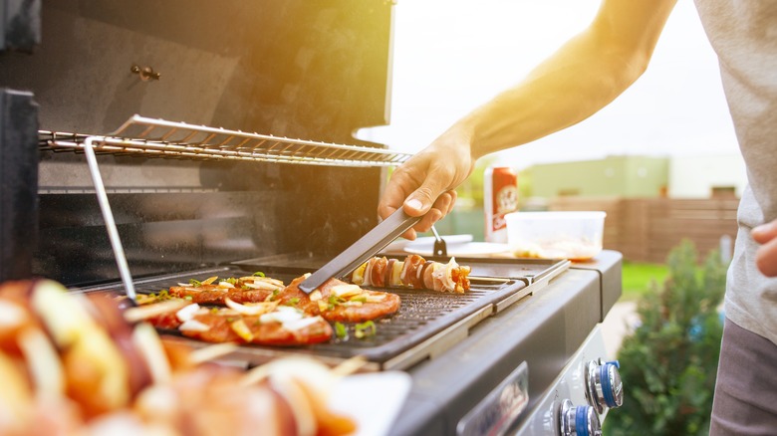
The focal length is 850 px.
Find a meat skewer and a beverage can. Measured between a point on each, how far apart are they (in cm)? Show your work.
Meat skewer: at (412, 274), depth ≈ 122.4 cm
Beverage can: at (499, 200), depth ≈ 178.4 cm
Difference in the image plane ≈ 23.0 cm
Depth difference = 178.4 - 122.4 = 56.0 cm
Total distance = √(difference in the image plane² + depth difference²) = √(23.0² + 56.0²) = 60.5 cm
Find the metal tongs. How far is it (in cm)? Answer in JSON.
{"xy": [362, 249], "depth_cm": 106.8}
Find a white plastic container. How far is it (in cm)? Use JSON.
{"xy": [556, 234], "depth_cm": 154.9}
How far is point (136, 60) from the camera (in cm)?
124.2
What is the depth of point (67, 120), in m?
1.170
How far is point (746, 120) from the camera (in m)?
1.020
